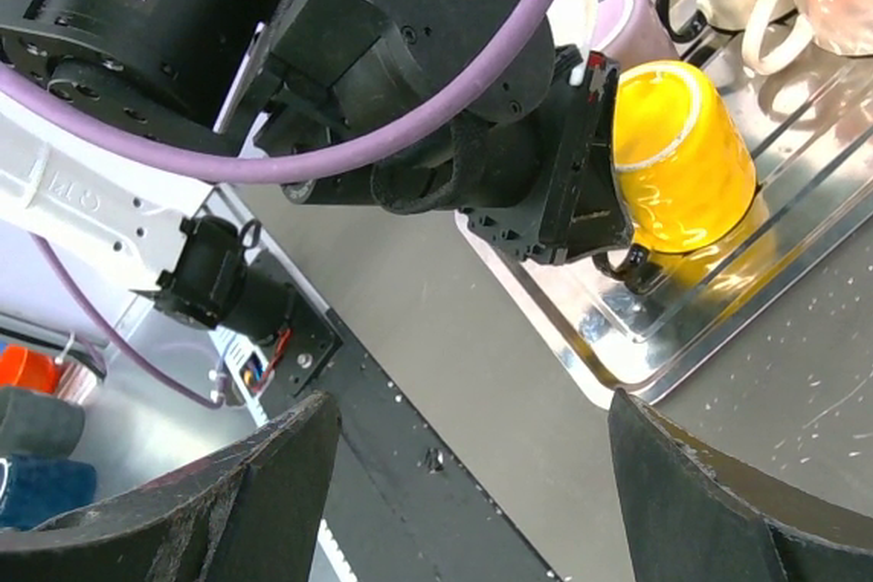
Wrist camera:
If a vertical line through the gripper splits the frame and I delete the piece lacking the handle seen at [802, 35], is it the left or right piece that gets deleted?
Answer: left
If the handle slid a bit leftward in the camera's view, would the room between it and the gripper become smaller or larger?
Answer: smaller
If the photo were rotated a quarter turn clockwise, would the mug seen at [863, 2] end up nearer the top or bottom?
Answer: bottom
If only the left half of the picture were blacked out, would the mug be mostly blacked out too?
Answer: no
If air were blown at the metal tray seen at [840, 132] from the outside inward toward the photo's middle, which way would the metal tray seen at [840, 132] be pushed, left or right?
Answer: left
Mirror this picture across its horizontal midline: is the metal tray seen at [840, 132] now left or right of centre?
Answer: right
